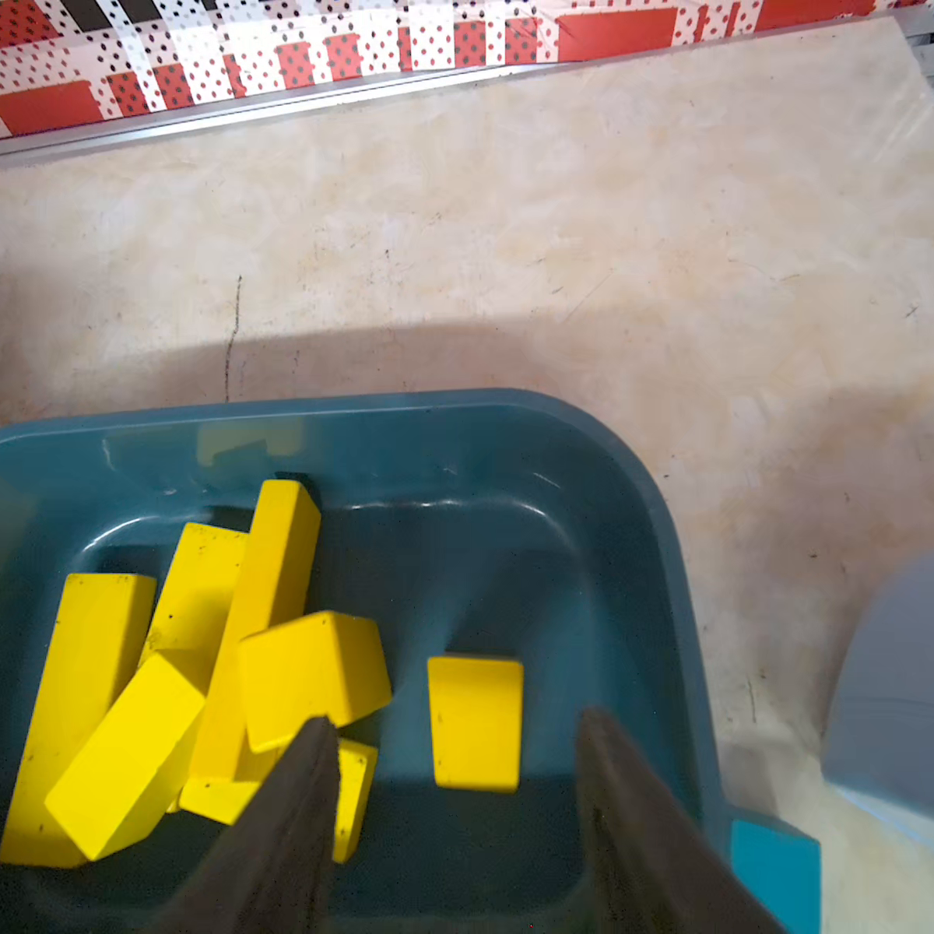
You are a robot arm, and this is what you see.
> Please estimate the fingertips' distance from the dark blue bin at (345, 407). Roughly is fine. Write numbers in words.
Ninety-nine millimetres
